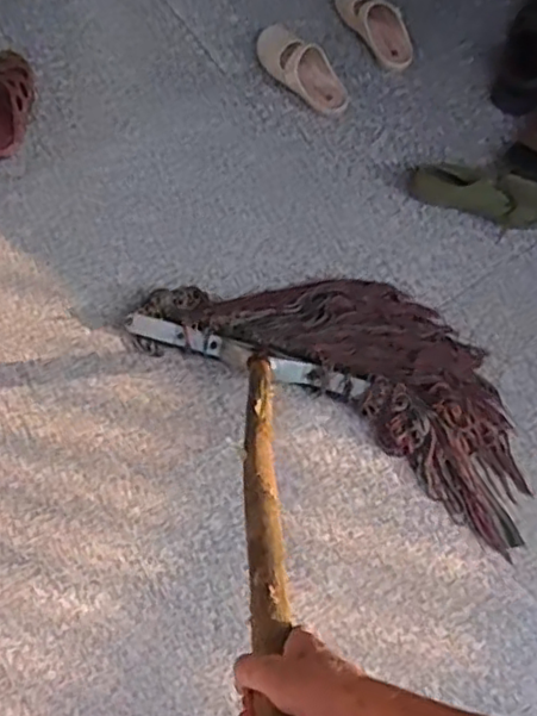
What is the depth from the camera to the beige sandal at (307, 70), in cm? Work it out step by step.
Opposite edges: (258, 34), (348, 103)
Actual span across the line of sight ≈ 21.2 cm
Apparent span = √((348 - 258)² + (103 - 34)²) = 113 px
Focal length ≈ 730 px
Distance = focal length · actual span / apparent span = 730 · 21.2 / 113 = 137.0 cm
